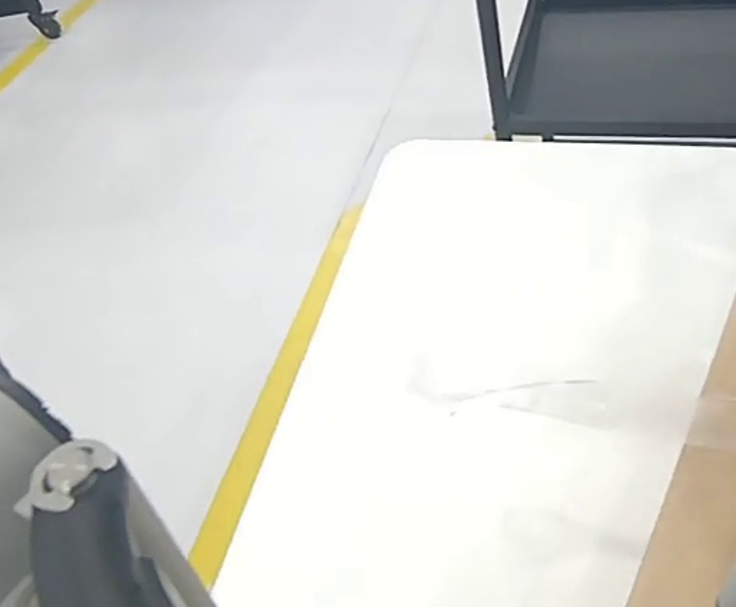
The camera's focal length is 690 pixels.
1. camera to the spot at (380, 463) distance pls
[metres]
0.43
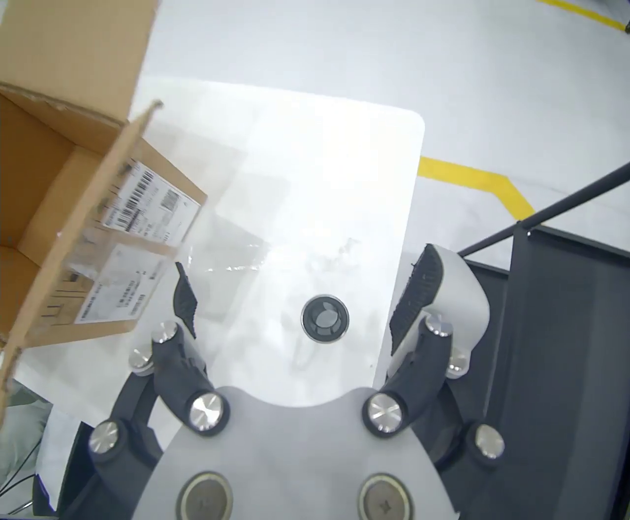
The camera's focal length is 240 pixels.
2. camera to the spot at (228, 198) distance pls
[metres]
0.36
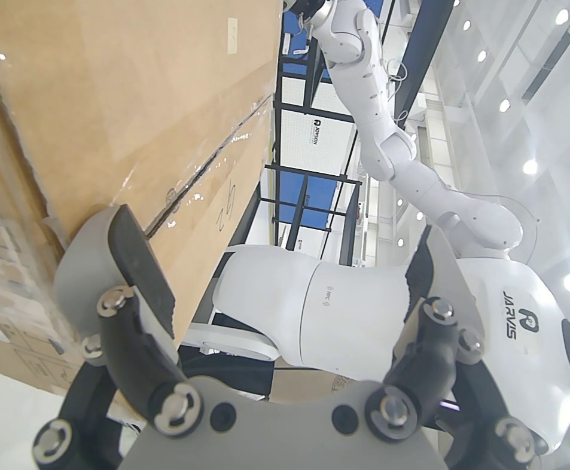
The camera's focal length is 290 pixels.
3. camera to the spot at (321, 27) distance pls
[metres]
0.48
